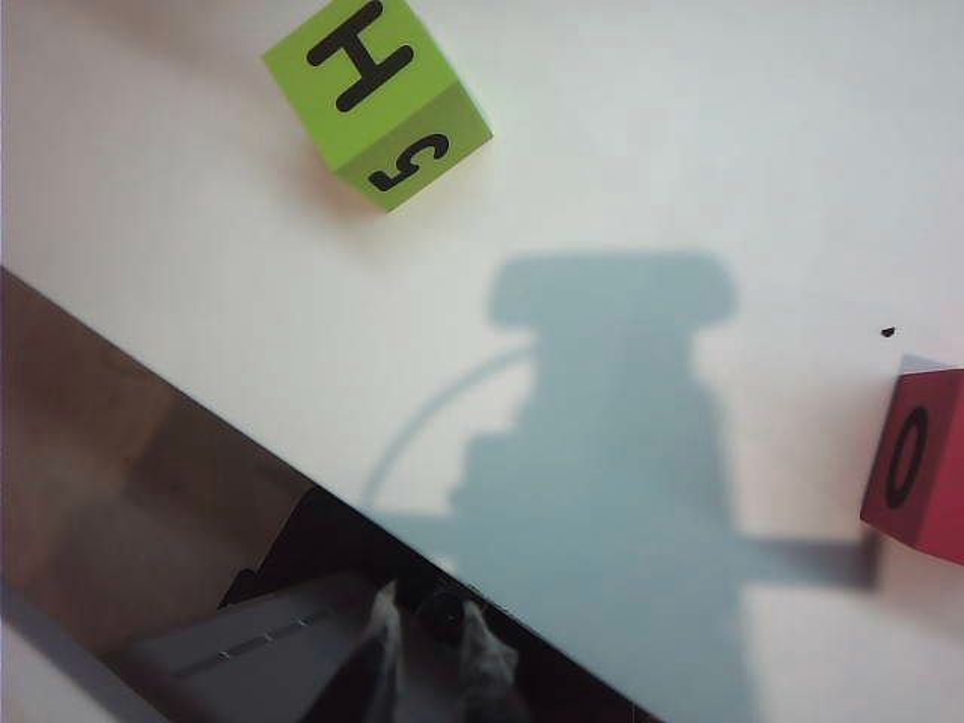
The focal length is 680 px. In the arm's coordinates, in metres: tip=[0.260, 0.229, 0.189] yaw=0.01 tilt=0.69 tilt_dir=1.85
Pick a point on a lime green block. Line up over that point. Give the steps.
Lime green block: pixel (378, 98)
Where the gripper would land: (565, 511)
Error right in the picture: about -0.055 m
Error up in the picture: about 0.136 m
Picture right, in the arm's axes = (cos(yaw), sin(yaw)) = (cos(0.01), sin(0.01)) = (1.000, 0.010)
Picture up, in the arm's axes = (-sin(yaw), cos(yaw)) = (-0.010, 1.000)
Move = error right * picture right + error up * picture up = -0.055 * (1.000, 0.010) + 0.136 * (-0.010, 1.000) = (-0.056, 0.135) m
New position = tip + move = (0.260, 0.229) + (-0.056, 0.135) = (0.204, 0.364) m
Distance to move = sqrt((-0.056)^2 + 0.135^2) = 0.146 m
Already lined up (within 0.02 m)? 0.146 >= 0.02, so no
